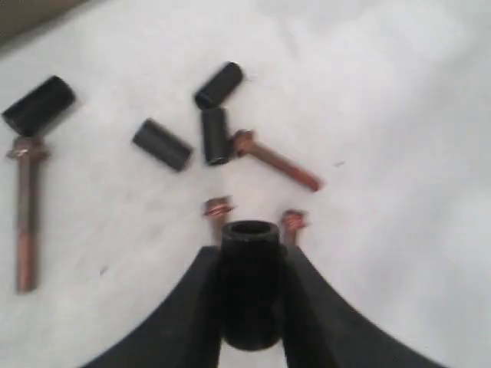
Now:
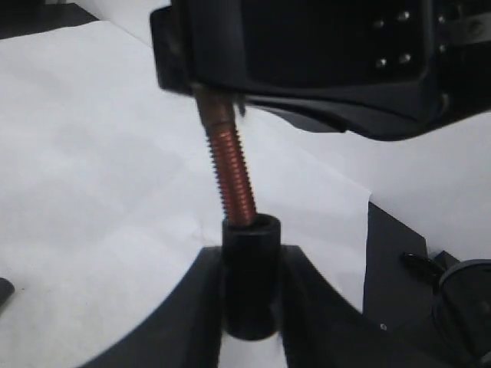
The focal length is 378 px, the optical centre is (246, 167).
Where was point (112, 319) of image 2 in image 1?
[260, 178]
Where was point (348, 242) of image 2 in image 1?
out of view
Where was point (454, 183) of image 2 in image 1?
out of view
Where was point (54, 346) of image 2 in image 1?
[212, 192]
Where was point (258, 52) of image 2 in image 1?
moved
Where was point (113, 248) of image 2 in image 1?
[261, 110]
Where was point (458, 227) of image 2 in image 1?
out of view
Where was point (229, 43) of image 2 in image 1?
moved
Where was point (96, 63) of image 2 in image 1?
out of view
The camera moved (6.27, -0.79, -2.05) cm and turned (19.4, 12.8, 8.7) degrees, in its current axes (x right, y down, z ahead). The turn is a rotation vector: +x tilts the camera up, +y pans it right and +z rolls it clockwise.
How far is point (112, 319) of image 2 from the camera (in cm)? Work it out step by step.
Match in image 1: (260, 178)
Lens distortion: small
With the camera's turn undone = (260, 178) rotated by (-19.4, -12.8, -8.7) degrees = (184, 318)
Shift in x = 184 - 112 = 72 px
Pixels from centre = 184 - 246 = -62 px
Depth = (focal length × move right - pixels from centre × move ahead) / shift = (378 × 6.27 - (-62) × (-2.05)) / 72 = (2370.06 - 127.1) / 72 = 2242.96 / 72 = 31.2 cm
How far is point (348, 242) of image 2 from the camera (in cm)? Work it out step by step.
Match in image 1: out of view, so can't triangulate
Depth by eye ≈ 52.9 cm
